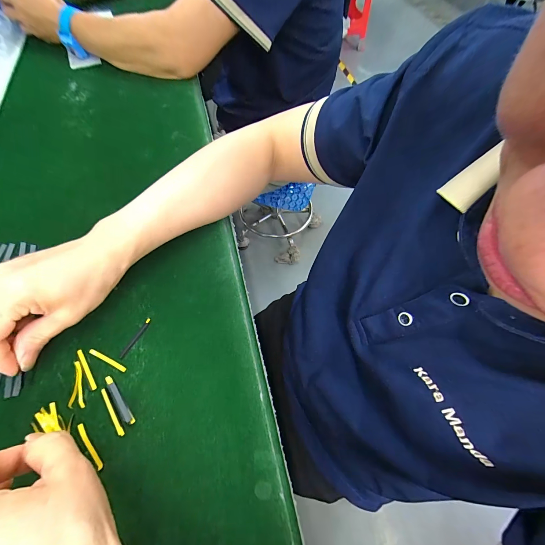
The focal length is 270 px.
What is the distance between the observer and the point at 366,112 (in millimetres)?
235

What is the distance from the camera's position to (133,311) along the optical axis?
25.8cm

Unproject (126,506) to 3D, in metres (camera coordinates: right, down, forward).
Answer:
(-0.105, 0.169, 0.193)

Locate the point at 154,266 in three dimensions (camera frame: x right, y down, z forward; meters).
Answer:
(-0.124, -0.006, 0.280)

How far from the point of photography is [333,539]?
2.408 ft

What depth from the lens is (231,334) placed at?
9.85 inches

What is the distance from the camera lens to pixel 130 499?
19.5 centimetres

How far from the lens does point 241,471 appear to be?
0.202 m

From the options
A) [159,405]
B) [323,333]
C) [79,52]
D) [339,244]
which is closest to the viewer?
[159,405]

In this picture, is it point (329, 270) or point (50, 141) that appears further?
point (50, 141)

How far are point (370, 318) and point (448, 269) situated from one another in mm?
88

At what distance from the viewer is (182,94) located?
43.8cm

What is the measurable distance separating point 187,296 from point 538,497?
0.926 feet

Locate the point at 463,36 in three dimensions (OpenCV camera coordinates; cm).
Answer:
(14.1, -17.4, 19.7)

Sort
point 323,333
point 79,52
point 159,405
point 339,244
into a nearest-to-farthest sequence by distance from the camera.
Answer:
1. point 159,405
2. point 339,244
3. point 323,333
4. point 79,52

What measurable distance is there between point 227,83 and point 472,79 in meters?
0.565

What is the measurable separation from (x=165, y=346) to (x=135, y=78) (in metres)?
0.487

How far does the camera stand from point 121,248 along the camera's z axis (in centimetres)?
23.4

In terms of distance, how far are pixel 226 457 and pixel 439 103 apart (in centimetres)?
31.8

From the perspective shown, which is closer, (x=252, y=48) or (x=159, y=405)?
(x=159, y=405)

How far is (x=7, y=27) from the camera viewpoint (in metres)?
0.536

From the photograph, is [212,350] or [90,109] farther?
[90,109]

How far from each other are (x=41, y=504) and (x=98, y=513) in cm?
2.7
